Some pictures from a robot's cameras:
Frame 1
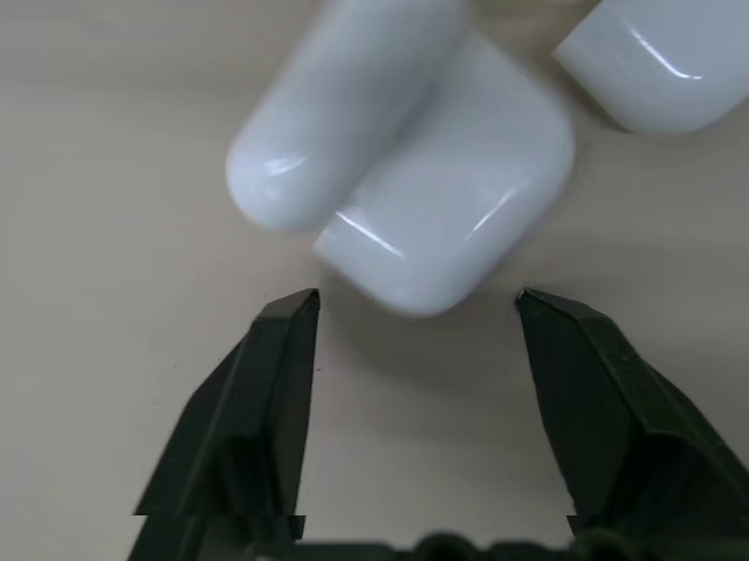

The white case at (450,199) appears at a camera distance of 0.08 meters.
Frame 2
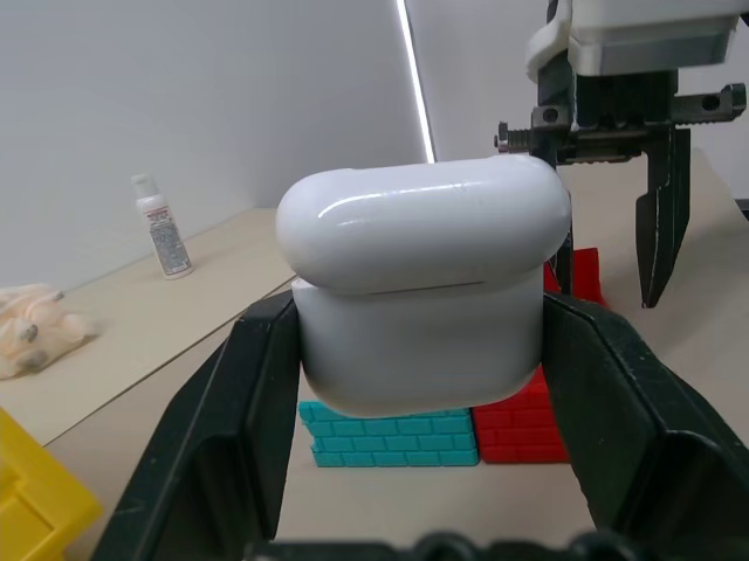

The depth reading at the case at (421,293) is 0.08 meters.
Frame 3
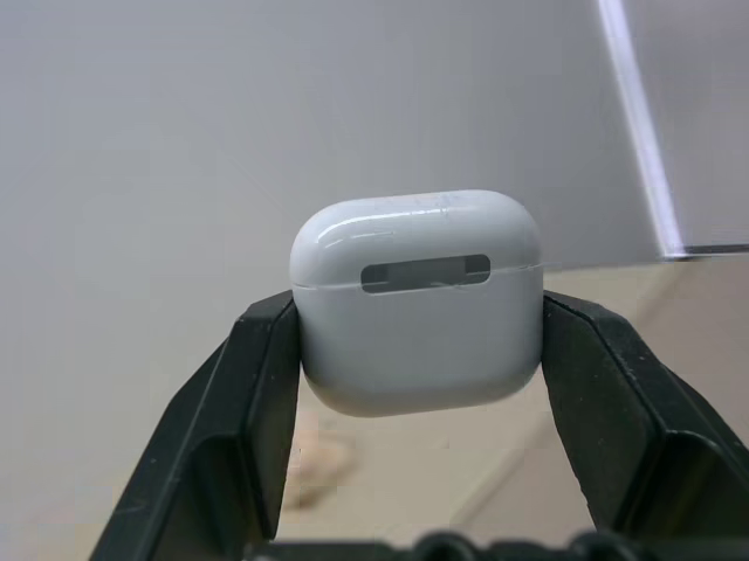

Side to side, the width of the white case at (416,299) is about 0.05 meters.
